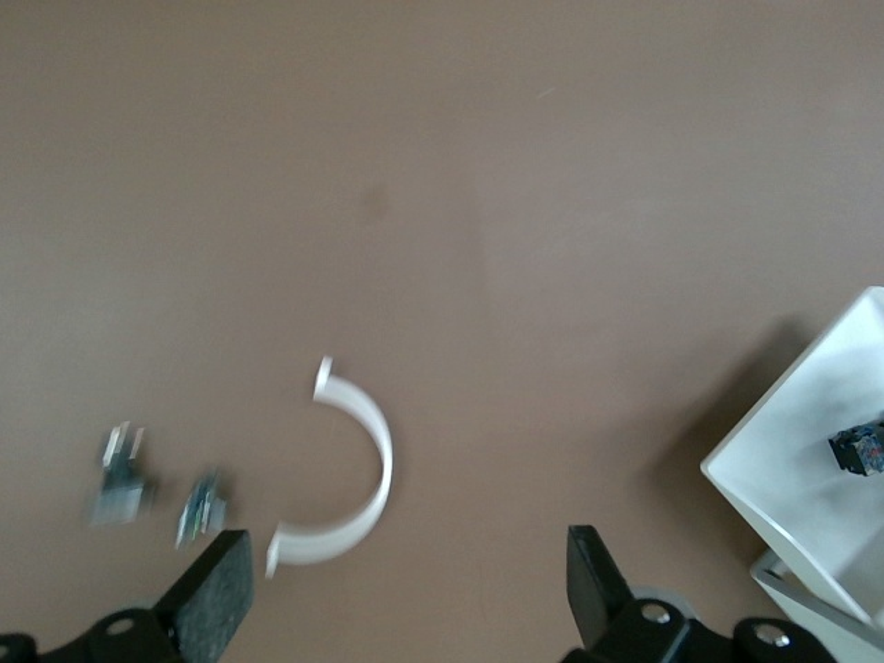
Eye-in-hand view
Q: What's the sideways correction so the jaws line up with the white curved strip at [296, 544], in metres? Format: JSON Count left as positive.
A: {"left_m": 0.134}
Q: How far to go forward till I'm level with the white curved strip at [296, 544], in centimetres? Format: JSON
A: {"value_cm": 33.3}
